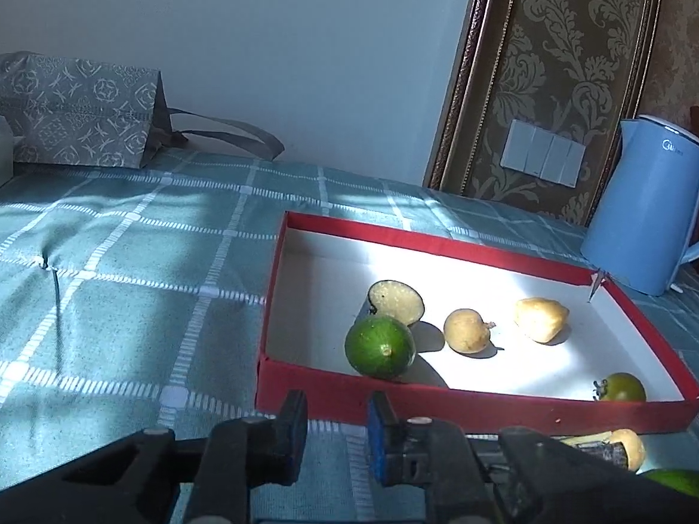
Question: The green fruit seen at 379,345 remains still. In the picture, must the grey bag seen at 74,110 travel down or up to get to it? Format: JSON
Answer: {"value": "down"}

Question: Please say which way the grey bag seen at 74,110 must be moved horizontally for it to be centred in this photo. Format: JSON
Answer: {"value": "right"}

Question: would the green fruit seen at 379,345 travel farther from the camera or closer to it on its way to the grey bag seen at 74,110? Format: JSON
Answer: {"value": "farther"}

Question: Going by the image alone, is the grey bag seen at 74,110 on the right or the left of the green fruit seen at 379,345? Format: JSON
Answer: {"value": "left"}

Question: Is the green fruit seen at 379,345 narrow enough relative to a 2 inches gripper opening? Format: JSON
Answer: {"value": true}

